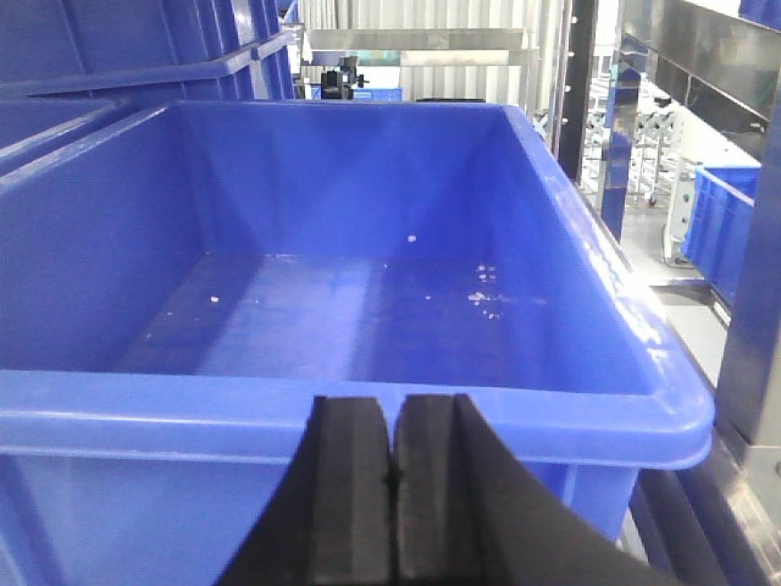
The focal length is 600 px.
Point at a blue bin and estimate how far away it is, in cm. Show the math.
Location: (714, 244)
Edges: (707, 279), (729, 167)
Size in pixels = sqrt((729 - 707)**2 + (279 - 167)**2) = 114 px
Real size ~ 19.7 cm
Depth = focal length * real size / size in pixels = 600 * 19.7 / 114 = 103.7 cm
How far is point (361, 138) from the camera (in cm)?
61.3
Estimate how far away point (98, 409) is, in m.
0.18
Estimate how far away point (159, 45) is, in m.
0.61
